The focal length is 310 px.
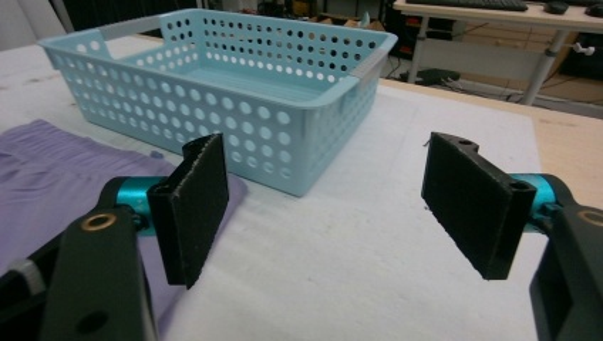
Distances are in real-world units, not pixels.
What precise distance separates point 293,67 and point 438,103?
0.622ft

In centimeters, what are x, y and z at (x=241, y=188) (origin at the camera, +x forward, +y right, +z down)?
(23.9, -4.6, 1.4)

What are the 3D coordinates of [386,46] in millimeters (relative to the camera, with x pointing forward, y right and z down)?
(296, 82, -119)

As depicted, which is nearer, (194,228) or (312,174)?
(194,228)

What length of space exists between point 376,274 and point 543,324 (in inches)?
4.86

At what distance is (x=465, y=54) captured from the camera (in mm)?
1600

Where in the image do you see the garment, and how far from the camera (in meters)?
(44, 176), 0.216 meters

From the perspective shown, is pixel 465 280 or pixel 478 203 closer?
pixel 478 203

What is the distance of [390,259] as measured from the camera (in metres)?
0.197

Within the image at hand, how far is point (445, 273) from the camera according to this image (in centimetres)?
18.9

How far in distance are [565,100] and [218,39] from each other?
98.04 inches

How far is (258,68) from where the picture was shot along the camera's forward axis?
1.397 ft

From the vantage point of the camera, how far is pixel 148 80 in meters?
0.243

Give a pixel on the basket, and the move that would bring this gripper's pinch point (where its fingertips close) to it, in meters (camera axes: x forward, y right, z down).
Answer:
(215,107), offset (0.113, -0.071, -0.052)

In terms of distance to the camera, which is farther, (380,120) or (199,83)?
(380,120)

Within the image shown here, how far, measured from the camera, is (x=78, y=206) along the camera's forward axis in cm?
18.9

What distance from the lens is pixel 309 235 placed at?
212 millimetres

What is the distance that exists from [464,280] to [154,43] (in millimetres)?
635

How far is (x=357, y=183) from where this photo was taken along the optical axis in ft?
0.846
